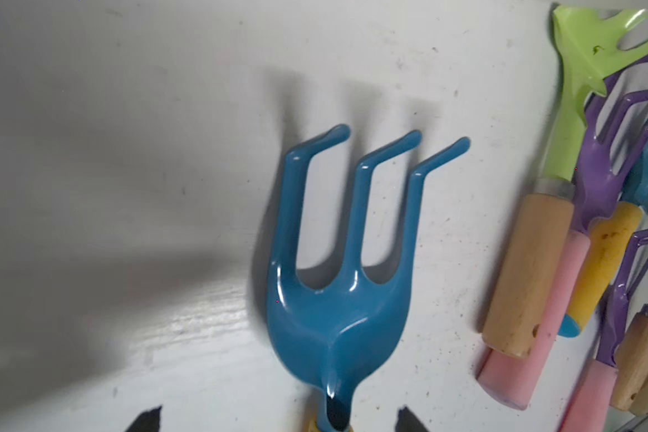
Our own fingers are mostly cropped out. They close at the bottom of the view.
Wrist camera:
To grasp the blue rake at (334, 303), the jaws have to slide right.
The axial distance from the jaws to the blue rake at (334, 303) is 4.8cm.
